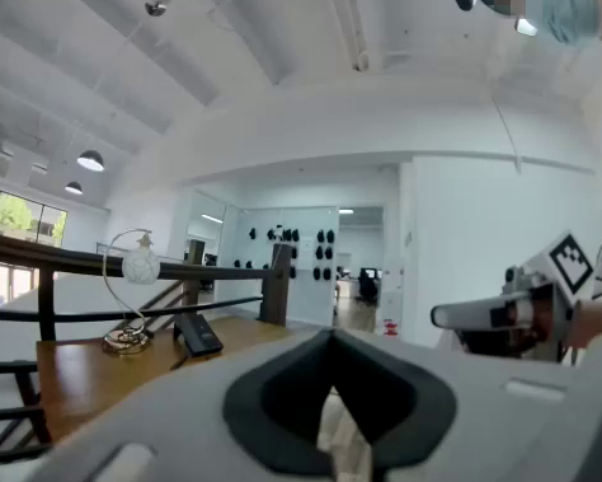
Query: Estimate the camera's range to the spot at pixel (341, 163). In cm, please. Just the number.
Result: 199.3
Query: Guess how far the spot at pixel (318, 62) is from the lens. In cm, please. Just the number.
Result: 207.9
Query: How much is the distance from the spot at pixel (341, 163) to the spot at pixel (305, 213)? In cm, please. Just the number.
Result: 225.7
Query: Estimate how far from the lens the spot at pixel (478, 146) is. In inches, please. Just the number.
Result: 48.0
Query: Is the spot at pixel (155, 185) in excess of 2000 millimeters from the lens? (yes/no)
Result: Yes
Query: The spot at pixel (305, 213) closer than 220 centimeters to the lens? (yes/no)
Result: No
